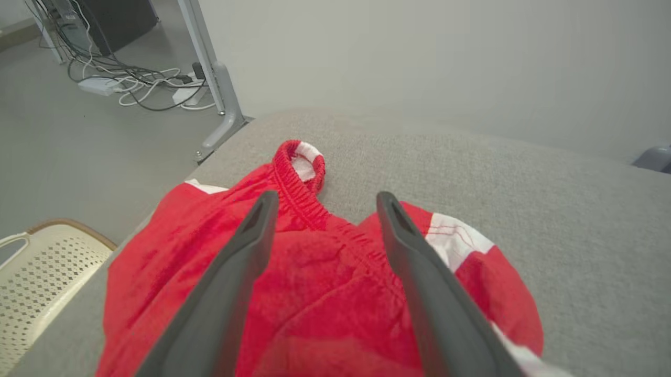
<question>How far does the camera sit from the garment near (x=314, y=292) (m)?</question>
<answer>0.121 m</answer>
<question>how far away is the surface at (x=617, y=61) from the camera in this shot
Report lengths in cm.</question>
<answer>37.1 cm</answer>
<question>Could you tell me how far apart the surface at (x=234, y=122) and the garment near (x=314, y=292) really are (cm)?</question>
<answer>80.6 cm</answer>
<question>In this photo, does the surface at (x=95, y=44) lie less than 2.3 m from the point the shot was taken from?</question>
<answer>Yes</answer>
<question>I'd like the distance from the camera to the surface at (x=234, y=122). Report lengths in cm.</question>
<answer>82.1 cm</answer>
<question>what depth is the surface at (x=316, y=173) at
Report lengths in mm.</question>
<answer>200 mm</answer>
